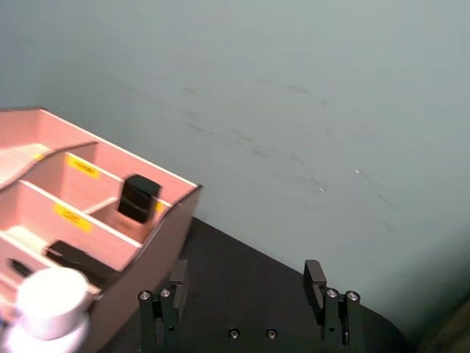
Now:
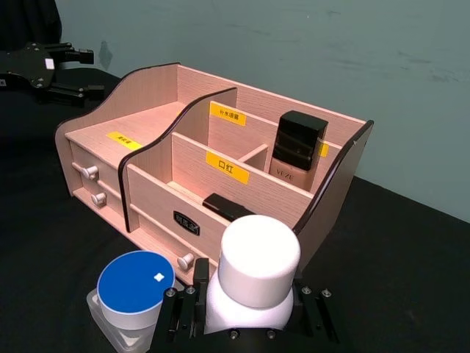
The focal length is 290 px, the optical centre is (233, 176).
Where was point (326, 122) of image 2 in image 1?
[159, 186]
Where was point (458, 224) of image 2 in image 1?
[271, 262]
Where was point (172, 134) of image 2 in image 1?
[21, 182]
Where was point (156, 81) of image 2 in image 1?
[13, 124]
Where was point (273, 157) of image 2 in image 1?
[118, 209]
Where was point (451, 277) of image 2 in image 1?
[255, 304]
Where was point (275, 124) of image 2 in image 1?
[123, 182]
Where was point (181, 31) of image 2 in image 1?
[55, 70]
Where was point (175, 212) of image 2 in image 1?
[10, 259]
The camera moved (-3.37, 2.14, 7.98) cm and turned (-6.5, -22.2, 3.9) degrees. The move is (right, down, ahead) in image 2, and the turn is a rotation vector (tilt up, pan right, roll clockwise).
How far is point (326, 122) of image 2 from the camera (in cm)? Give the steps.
Same point in image 1: (159, 186)
Lens distortion: small
Without the rotation = (159, 186) rotated by (6.5, 22.2, -3.9) degrees = (273, 154)
Shift in x = 273 - 326 = -53 px
Pixels from centre = 273 - 233 = 40 px
Depth = (focal length · move right - pixels from centre · move ahead) / shift = (290 · (-3.37) - 40 · 7.98) / (-53) = (-977.3 - 319.2) / (-53) = -1296.5 / (-53) = 24.5 cm
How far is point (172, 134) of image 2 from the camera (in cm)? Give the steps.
Same point in image 1: (21, 182)
Lens distortion: small
Without the rotation = (21, 182) rotated by (6.5, 22.2, -3.9) degrees = (160, 159)
Shift in y = 159 - 134 = 25 px
Pixels from centre = 159 - 176 = -17 px
Depth = (focal length · move down - pixels from centre · move ahead) / shift = (290 · 2.14 - (-17) · 7.98) / 25 = (620.6 - (-135.66)) / 25 = 756.26 / 25 = 30.3 cm
